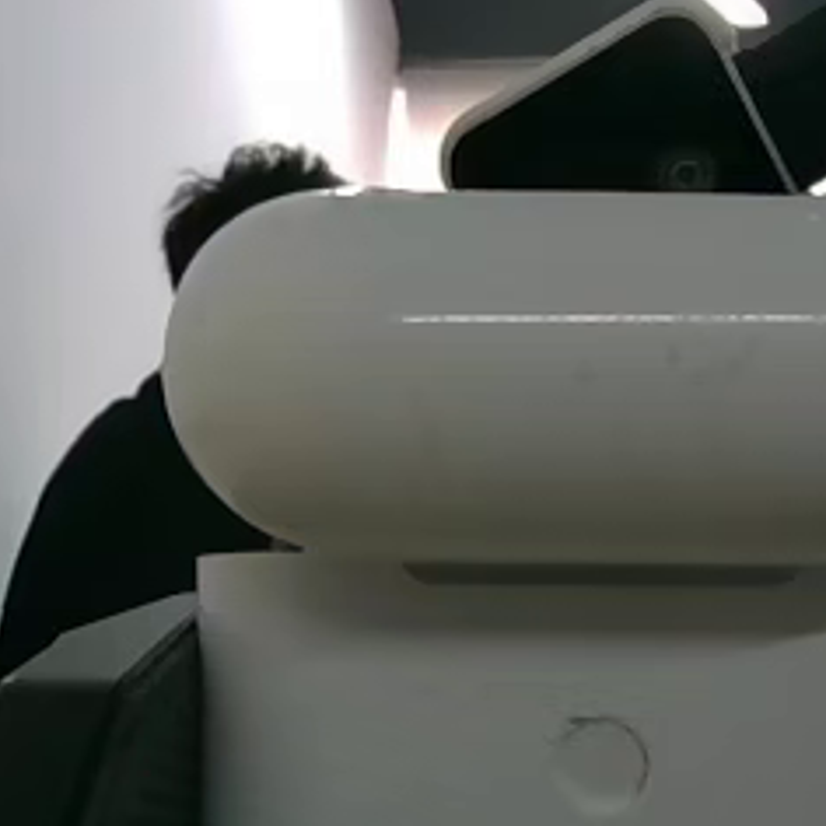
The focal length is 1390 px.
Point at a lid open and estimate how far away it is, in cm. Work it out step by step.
Pixel: (593, 372)
Edge pixels: (610, 194), (610, 565)
Size in pixels = 565 - 194 = 371 px
Actual size ≈ 2.1 cm
Distance = focal length * actual size / size in pixels = 1390 * 2.1 / 371 = 7.9 cm
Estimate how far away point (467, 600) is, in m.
0.087
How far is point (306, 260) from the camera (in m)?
0.078
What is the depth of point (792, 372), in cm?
7.5
